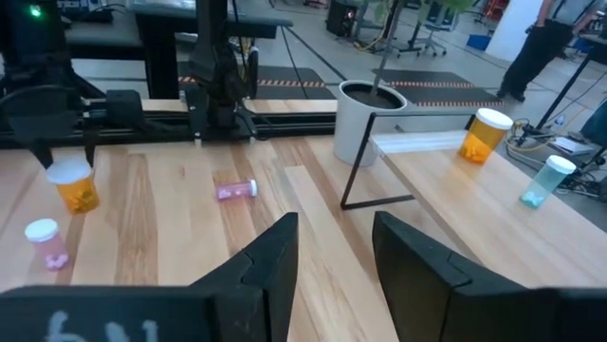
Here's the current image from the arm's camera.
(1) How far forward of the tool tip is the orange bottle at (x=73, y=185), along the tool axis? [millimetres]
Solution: 263 mm in the pointing direction.
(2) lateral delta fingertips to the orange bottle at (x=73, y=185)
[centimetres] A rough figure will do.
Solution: That's 31 cm to the left.
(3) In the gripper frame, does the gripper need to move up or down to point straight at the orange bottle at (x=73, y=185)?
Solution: It's down in the gripper's frame.
